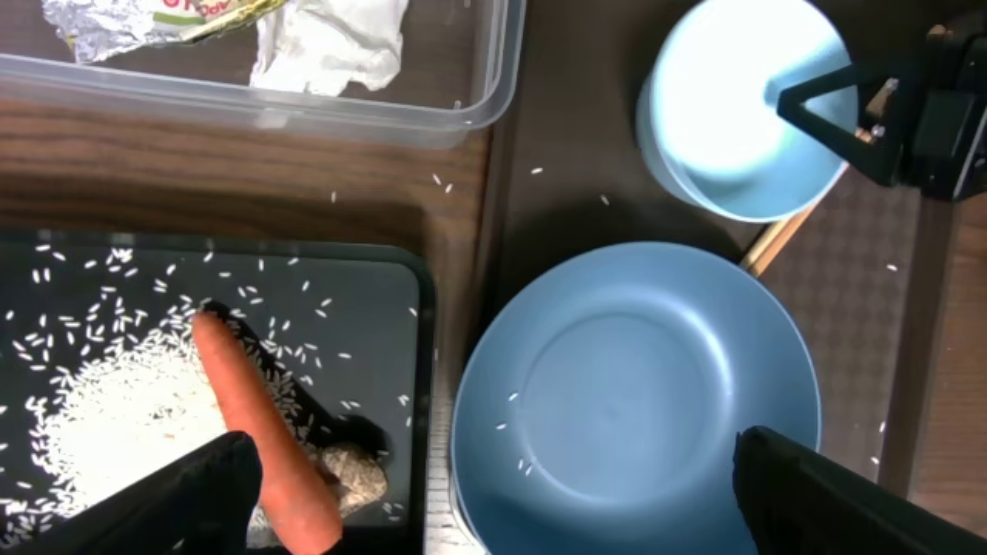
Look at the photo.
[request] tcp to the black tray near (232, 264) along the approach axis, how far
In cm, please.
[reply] 18.0 cm
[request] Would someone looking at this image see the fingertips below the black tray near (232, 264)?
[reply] Yes
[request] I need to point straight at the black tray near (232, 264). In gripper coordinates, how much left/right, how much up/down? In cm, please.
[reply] Left 14.6 cm, then down 4.2 cm
